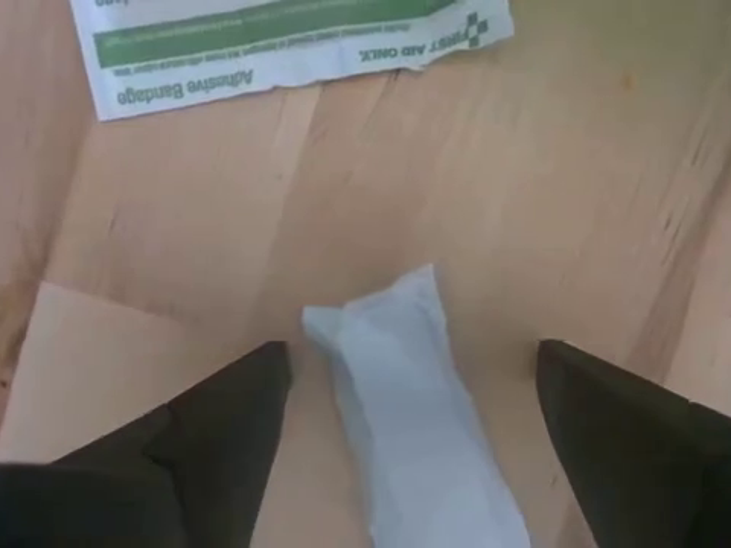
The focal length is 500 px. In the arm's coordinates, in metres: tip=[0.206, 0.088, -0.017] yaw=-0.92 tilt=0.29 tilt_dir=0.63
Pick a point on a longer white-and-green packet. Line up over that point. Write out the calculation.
Longer white-and-green packet: at (282, 47)
Spot straight below the gripper: (418, 360)
Error right in the picture ~ -0.030 m
Error up in the picture ~ 0.067 m
Picture right, in the arm's axes = (cos(yaw), sin(yaw)) = (cos(-0.92), sin(-0.92)) = (0.606, -0.796)
Picture up, in the arm's axes = (-sin(yaw), cos(yaw)) = (0.796, 0.606)
Move = error right * picture right + error up * picture up = -0.030 * (0.606, -0.796) + 0.067 * (0.796, 0.606) = (0.035, 0.064) m
Goal = tip + move = (0.206, 0.088) + (0.035, 0.064) = (0.241, 0.152) m
Distance to move = sqrt(0.035**2 + 0.064**2) = 0.073 m
Lined up before the move (within 0.02 m)? 0.073 >= 0.02, so no
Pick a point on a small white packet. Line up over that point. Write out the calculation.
Small white packet: at (410, 402)
Spot straight below the gripper: (418, 360)
Error right in the picture ~ -0.002 m
Error up in the picture ~ -0.009 m
Picture right, in the arm's axes = (cos(yaw), sin(yaw)) = (cos(-0.92), sin(-0.92)) = (0.606, -0.796)
Picture up, in the arm's axes = (-sin(yaw), cos(yaw)) = (0.796, 0.606)
Move = error right * picture right + error up * picture up = -0.002 * (0.606, -0.796) + (-0.009) * (0.796, 0.606) = (-0.008, -0.004) m
Goal = tip + move = (0.206, 0.088) + (-0.008, -0.004) = (0.198, 0.084) m
Distance to move = sqrt((-0.008)**2 + (-0.004)**2) = 0.009 m
Lined up before the move (within 0.02 m)? 0.009 < 0.02, so yes
